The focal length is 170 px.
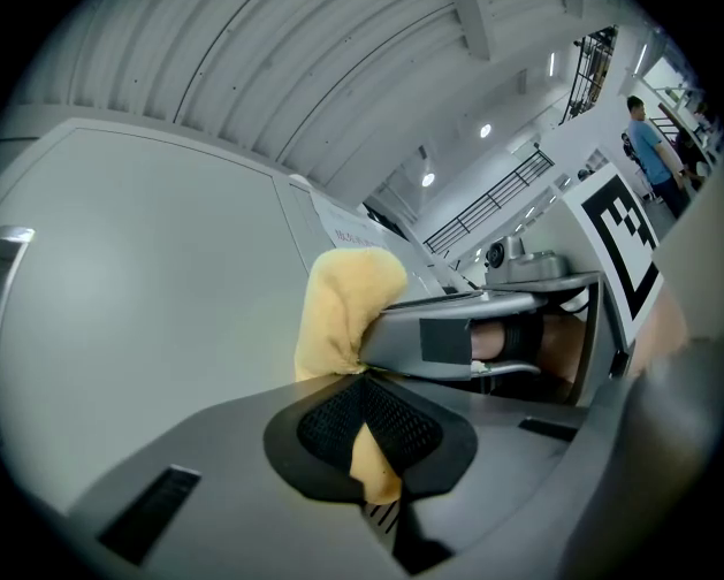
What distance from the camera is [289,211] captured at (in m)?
0.20

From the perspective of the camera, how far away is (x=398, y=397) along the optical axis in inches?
2.82

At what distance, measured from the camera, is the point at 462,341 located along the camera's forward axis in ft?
0.21

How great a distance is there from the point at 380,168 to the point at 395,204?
4684 mm

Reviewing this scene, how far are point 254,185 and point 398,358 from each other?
0.23 metres

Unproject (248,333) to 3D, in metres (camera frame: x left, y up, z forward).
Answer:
(0.068, -0.026, 0.092)

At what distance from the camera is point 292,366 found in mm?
101

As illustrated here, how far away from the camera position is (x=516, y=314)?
63mm

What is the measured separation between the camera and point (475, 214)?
5445 mm

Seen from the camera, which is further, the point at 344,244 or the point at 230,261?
the point at 344,244

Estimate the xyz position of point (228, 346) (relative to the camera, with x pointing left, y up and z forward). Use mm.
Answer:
(72, -31, 79)

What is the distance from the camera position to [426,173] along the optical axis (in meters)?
4.80

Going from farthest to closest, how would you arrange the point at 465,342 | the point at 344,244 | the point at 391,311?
the point at 344,244
the point at 391,311
the point at 465,342

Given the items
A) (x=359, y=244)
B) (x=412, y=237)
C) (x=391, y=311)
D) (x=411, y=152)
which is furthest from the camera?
(x=412, y=237)

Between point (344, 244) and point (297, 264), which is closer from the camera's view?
point (297, 264)

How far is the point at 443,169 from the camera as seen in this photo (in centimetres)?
485.2

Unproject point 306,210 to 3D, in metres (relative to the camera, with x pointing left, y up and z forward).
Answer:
(0.079, 0.114, 0.229)

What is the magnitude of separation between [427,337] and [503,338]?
3.5 centimetres

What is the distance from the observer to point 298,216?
203 millimetres

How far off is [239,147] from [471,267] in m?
7.01

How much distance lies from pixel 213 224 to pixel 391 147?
4.963 ft

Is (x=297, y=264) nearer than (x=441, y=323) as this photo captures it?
No

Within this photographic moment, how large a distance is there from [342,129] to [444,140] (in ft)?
15.95
